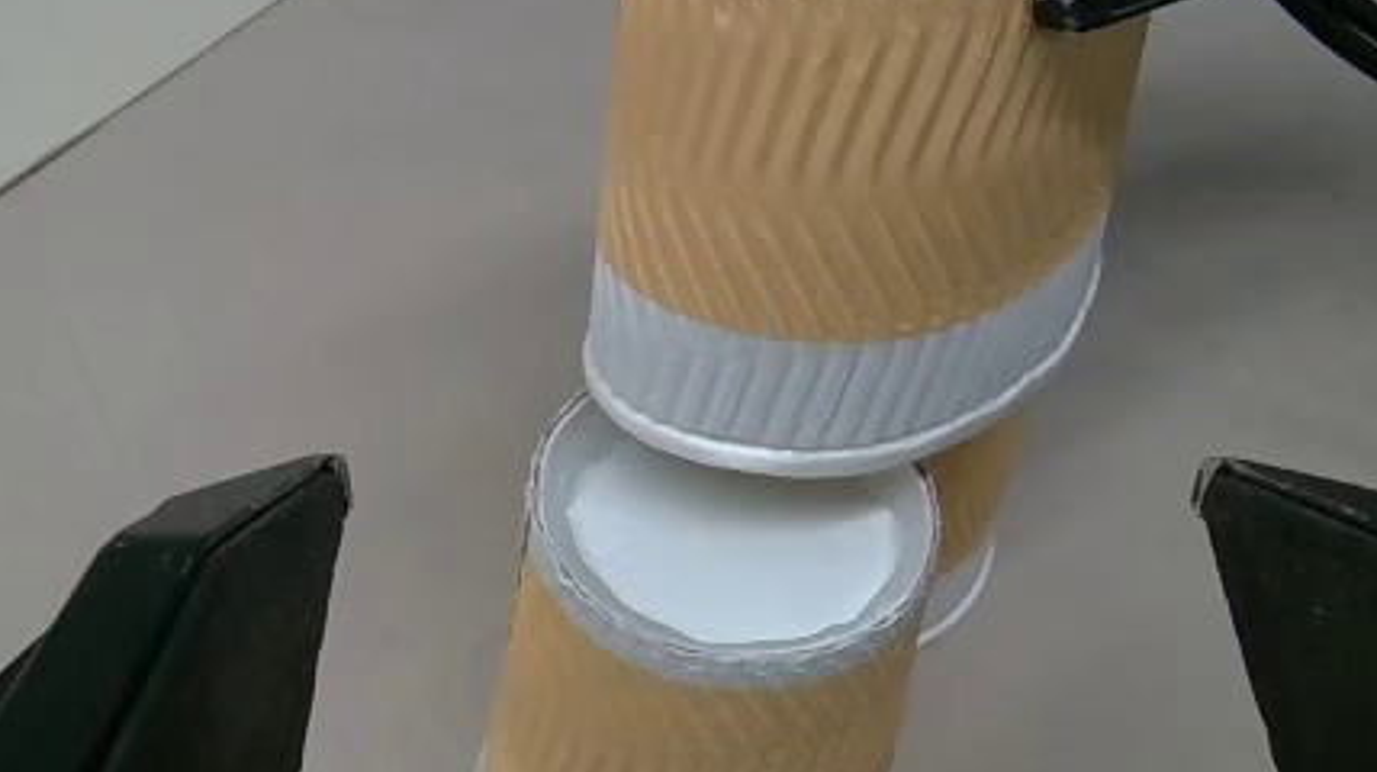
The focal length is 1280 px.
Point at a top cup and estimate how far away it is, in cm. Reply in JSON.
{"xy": [860, 168], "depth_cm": 13.2}
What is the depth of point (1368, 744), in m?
0.080
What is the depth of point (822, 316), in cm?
14.4
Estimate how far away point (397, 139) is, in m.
0.350
